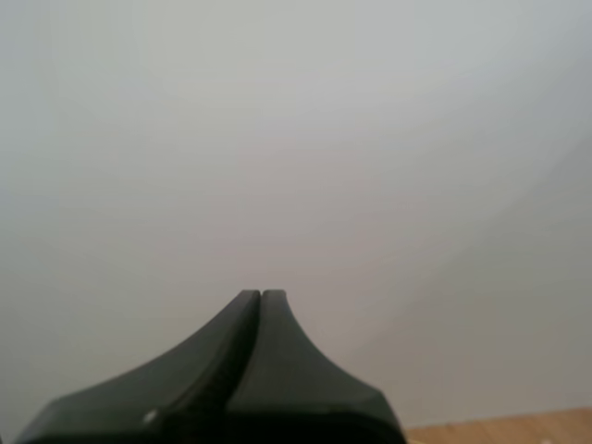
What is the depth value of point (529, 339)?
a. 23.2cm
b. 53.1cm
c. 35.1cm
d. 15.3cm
b. 53.1cm

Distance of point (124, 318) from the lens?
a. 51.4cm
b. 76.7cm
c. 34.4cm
a. 51.4cm

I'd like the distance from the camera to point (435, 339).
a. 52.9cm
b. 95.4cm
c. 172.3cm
a. 52.9cm

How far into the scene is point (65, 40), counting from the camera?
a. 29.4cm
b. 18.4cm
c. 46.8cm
c. 46.8cm

